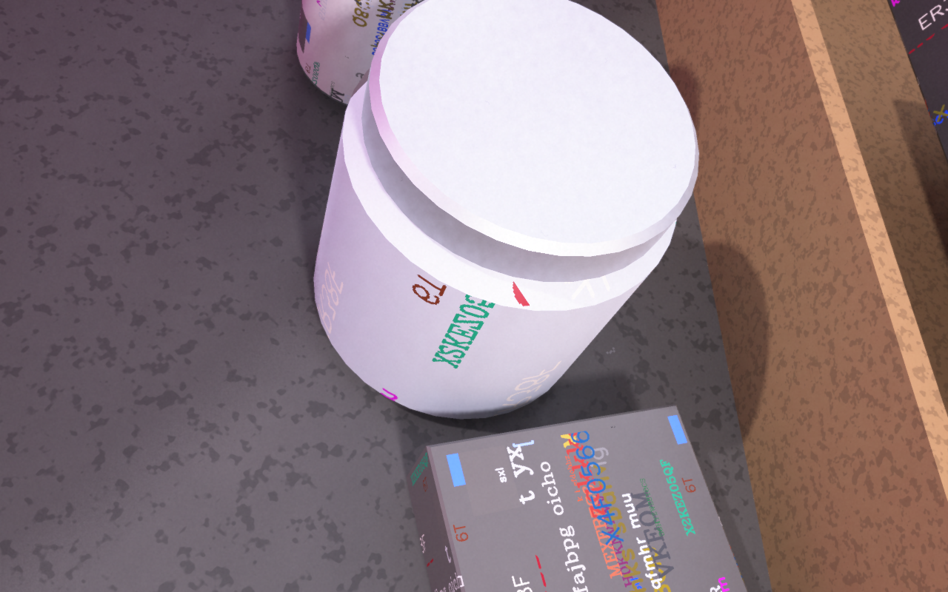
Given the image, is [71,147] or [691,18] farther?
[691,18]

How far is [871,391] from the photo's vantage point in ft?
0.73

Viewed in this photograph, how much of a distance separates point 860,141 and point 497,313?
0.25 metres

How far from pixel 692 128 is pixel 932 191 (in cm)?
21.3

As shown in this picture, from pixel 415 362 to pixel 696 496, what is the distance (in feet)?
0.28

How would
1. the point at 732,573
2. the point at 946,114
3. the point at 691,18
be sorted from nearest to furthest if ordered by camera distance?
the point at 732,573 < the point at 946,114 < the point at 691,18

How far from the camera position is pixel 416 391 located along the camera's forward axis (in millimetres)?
235

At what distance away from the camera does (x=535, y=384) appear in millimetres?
237

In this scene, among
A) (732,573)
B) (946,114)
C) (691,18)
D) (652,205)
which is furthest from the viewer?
(691,18)

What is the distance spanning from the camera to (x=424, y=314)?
0.20m

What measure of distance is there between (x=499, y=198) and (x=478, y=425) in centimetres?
9.7

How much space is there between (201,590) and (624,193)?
14.4 centimetres

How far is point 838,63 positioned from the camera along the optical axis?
0.39 m

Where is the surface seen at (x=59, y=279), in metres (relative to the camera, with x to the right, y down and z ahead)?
(-0.120, -0.005, 0.242)

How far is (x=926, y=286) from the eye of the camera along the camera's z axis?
33.1 cm

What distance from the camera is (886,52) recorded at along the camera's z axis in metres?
0.40

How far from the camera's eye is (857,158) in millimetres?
245

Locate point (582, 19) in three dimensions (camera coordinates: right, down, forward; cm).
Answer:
(2.8, -7.0, 21.4)

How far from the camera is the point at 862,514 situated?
0.721ft

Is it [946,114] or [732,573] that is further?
[946,114]

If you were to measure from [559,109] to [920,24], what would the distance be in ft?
0.52

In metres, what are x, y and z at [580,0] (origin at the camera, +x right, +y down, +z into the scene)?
(0.046, -0.129, 0.366)
